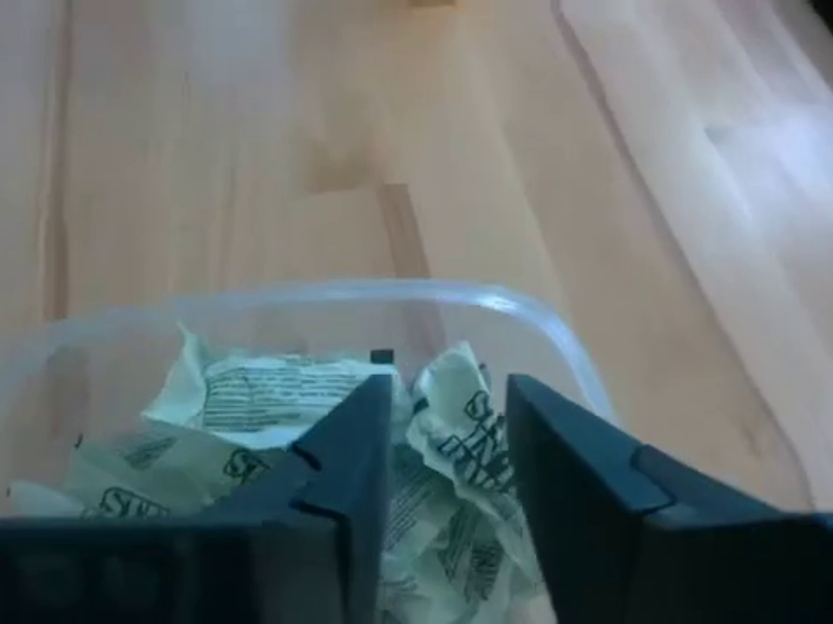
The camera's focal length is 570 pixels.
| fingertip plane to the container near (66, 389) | 4.9 centimeters. |
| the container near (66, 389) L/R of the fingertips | Left. |
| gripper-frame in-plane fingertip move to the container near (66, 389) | 11.0 centimeters to the left; 2.3 centimeters down. |
